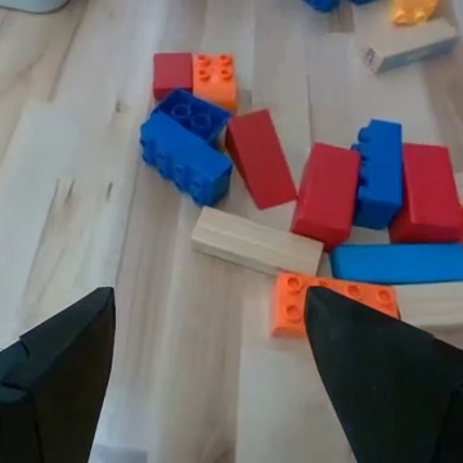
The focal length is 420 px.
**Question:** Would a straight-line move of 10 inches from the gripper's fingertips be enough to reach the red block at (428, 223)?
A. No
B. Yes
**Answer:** B

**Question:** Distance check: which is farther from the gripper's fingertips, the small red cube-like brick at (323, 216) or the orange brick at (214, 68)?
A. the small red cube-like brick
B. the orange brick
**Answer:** B

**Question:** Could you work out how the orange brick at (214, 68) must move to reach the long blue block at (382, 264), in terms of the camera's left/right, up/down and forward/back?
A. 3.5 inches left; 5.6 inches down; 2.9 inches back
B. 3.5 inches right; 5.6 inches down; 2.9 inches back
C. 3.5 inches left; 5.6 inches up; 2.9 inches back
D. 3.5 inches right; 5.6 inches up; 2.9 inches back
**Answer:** B

